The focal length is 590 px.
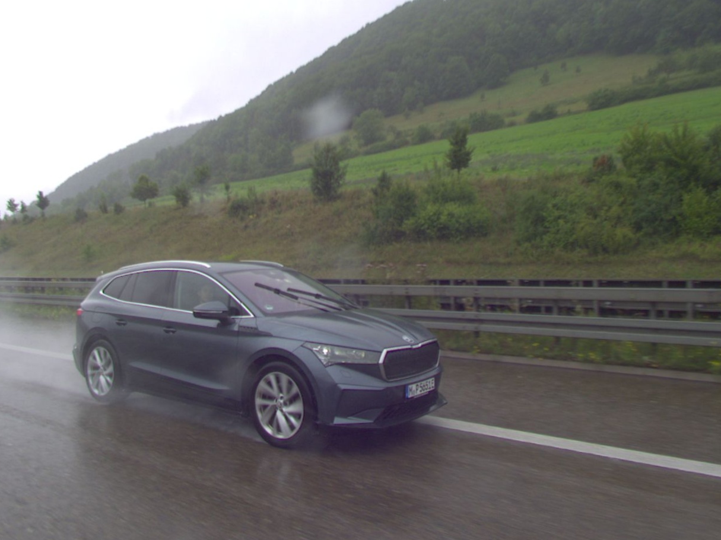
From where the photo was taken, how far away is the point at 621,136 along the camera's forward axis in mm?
35279

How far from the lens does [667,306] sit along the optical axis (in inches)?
414

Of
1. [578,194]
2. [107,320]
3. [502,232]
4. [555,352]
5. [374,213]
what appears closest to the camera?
[107,320]

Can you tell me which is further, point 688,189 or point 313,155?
point 313,155

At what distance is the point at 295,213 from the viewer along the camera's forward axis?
5377 centimetres

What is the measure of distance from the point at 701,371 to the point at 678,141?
27569 mm

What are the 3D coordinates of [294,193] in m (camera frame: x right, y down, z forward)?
(-6.79, -7.56, 59.61)

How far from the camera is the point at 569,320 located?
9243 millimetres

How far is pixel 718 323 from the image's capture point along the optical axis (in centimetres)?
825

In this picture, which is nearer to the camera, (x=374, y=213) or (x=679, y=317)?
(x=679, y=317)

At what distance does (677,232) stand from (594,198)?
163 inches

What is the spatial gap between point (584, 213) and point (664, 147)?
527cm

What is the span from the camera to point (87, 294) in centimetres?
662

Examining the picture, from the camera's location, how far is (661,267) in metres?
29.1

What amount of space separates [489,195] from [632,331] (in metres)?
35.9

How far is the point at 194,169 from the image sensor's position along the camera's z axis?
69068 millimetres

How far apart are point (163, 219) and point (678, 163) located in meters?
54.5

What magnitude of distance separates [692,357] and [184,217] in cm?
6456

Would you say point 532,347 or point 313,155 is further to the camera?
point 313,155

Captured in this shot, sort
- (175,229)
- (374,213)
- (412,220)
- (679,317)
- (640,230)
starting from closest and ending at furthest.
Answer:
(679,317) → (640,230) → (412,220) → (374,213) → (175,229)

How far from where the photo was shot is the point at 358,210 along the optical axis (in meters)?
49.6

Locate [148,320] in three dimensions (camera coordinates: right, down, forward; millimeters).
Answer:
(-2289, 535, 6141)

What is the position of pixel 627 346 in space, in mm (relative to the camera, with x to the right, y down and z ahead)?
(3798, 1071, 9093)
